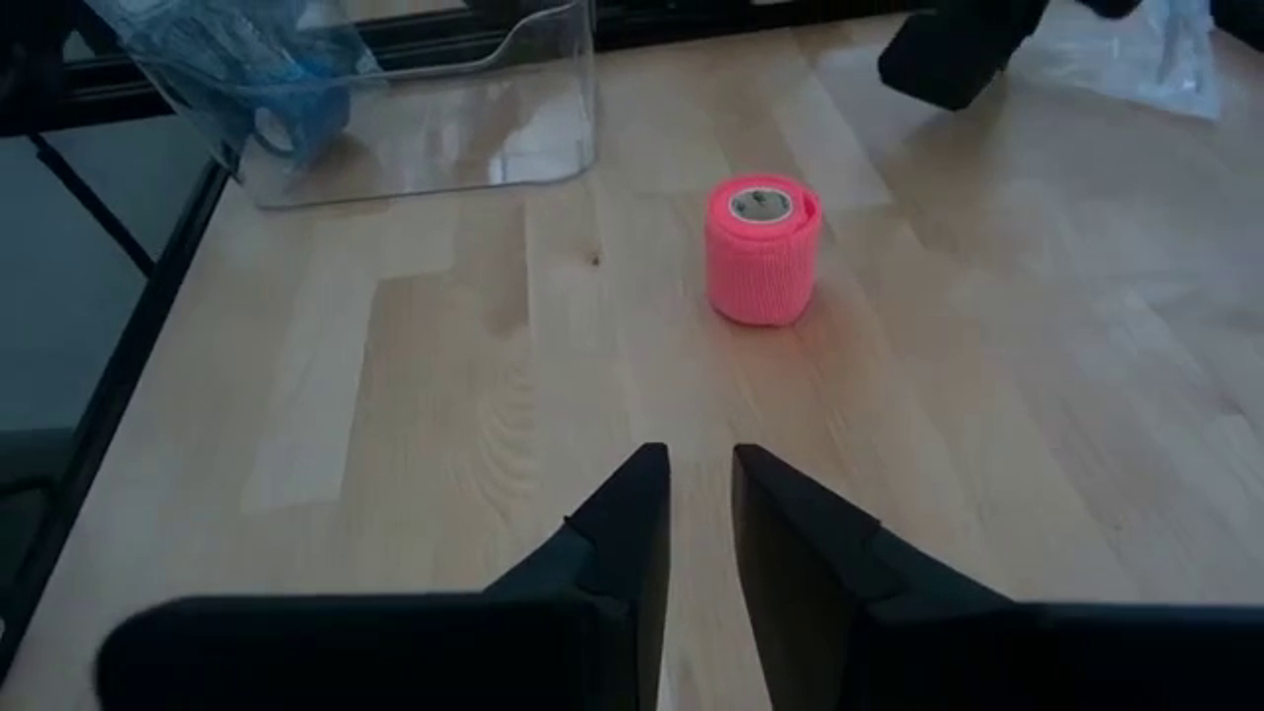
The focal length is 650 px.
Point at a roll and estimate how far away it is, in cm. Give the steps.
Location: (761, 206)
Opposite edges: (763, 174), (763, 324)
Span in pixels = 324 - 174 = 150 px
Physical span ≈ 7.1 cm
Depth = focal length * physical span / span in pixels = 650 * 7.1 / 150 = 30.8 cm
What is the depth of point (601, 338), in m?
0.327
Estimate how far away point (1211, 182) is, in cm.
36.6
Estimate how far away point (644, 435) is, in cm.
28.9
